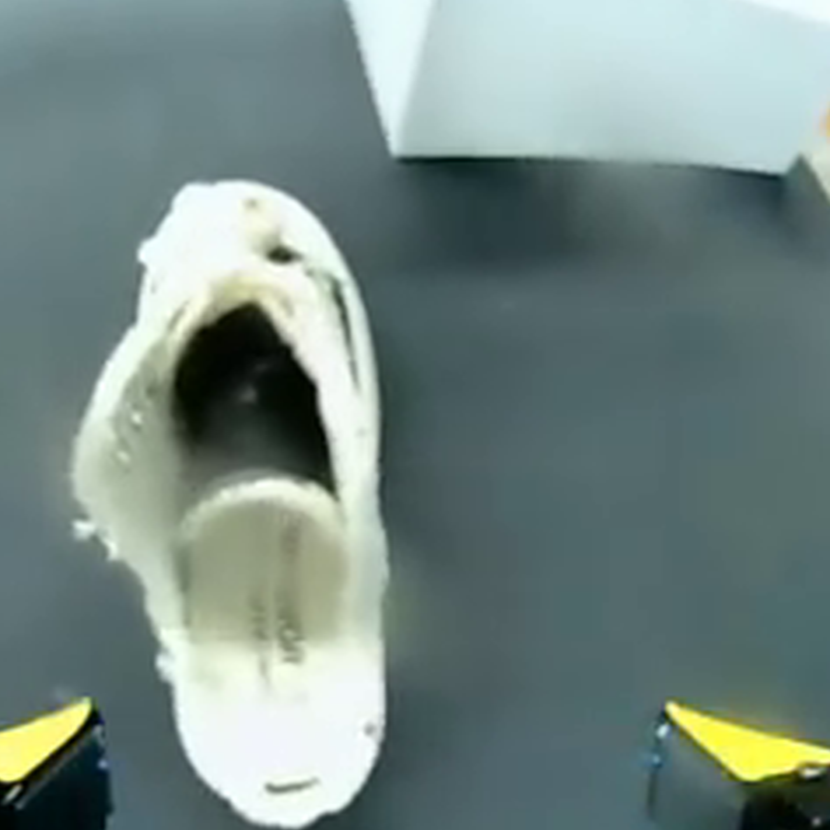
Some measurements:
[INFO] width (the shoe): 8.9 centimeters
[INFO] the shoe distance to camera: 23.2 centimeters
